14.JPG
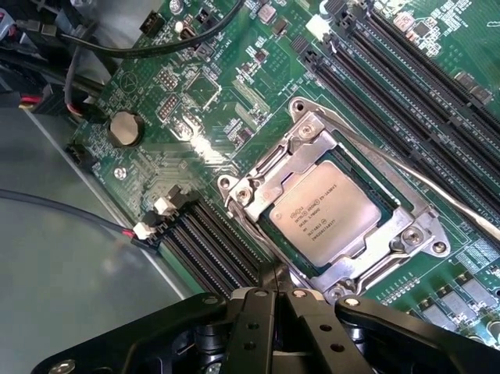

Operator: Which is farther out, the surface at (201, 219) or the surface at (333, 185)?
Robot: The surface at (201, 219) is the farther one.
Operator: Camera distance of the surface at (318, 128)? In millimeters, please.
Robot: Roughly 146 millimetres from the viewpoint.
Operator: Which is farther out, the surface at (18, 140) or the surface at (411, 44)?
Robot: That's the surface at (18, 140).
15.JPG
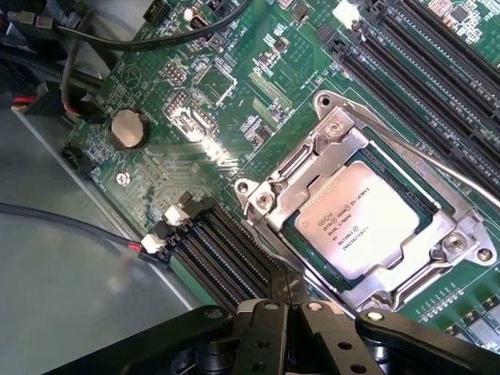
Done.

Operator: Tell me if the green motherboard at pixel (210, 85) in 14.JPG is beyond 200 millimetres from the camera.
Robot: No.
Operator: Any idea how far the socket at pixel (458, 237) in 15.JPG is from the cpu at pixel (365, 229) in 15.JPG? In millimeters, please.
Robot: Approximately 37 millimetres.
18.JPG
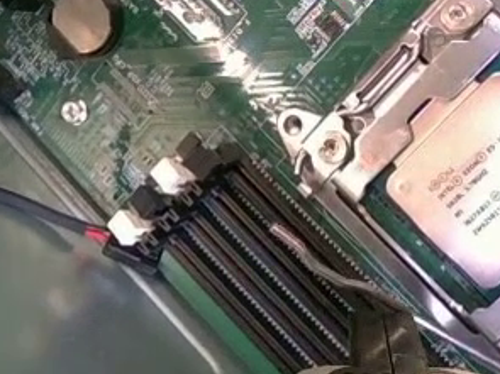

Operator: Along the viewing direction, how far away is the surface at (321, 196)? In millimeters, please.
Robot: The depth is 178 millimetres.
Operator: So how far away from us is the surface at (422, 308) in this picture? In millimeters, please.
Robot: Its depth is about 173 millimetres.
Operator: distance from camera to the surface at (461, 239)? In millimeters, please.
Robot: The camera is 160 millimetres from the surface at (461, 239).
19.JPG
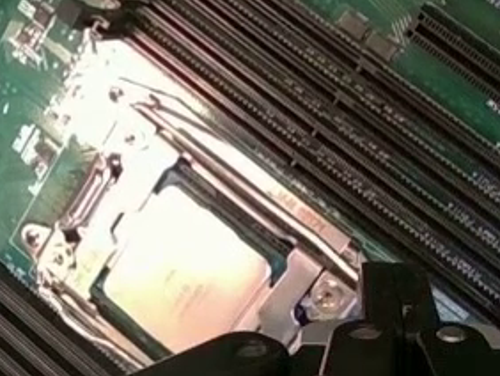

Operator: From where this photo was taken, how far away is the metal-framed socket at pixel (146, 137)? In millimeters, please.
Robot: Maybe 197 millimetres.
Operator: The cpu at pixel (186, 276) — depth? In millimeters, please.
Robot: Approximately 200 millimetres.
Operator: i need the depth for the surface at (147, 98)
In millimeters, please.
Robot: I'd estimate 198 millimetres.
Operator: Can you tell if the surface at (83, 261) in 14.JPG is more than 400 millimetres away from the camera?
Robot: No.
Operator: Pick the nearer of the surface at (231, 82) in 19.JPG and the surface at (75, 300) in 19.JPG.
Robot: Looks like the surface at (231, 82) in 19.JPG.
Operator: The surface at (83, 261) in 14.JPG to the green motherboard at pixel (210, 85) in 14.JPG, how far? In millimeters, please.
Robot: Estimated: 116 millimetres.
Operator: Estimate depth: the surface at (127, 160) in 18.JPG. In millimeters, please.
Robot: Close to 204 millimetres.
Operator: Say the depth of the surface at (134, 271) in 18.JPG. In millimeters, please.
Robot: About 201 millimetres from the camera.
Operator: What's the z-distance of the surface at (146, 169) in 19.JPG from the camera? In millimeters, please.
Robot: 198 millimetres, roughly.
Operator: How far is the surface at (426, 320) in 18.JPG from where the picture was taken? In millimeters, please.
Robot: I'd estimate 172 millimetres.
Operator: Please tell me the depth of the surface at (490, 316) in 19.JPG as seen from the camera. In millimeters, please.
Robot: Close to 172 millimetres.
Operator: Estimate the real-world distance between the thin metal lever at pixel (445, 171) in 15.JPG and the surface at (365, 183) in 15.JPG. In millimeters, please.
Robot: Somewhere around 31 millimetres.
